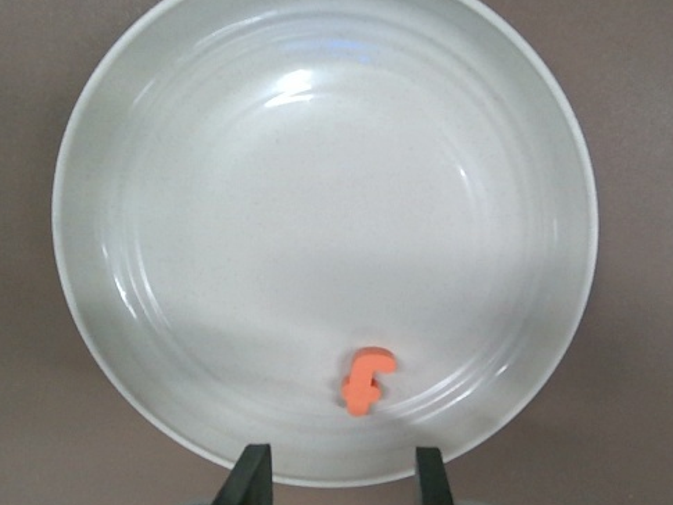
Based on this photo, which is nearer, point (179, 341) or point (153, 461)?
point (179, 341)

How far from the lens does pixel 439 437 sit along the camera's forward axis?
0.22 metres

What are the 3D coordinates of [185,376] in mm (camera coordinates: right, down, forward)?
(-63, 52, 228)

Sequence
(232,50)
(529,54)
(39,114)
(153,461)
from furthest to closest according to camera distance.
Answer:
(153,461) → (39,114) → (232,50) → (529,54)

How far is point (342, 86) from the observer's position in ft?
0.67

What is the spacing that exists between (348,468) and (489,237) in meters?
0.12

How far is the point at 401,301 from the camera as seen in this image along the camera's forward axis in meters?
0.22

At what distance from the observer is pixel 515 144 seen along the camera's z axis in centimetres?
20.0

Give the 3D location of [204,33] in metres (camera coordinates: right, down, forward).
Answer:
(-0.045, -0.075, 0.194)

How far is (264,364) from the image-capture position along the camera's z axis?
0.23m

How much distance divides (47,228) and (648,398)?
0.892ft

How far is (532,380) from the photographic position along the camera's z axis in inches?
8.19

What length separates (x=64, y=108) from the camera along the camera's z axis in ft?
0.72

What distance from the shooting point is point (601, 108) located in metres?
0.21

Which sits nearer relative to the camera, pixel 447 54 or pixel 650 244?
pixel 447 54

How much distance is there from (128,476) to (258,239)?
0.13 m
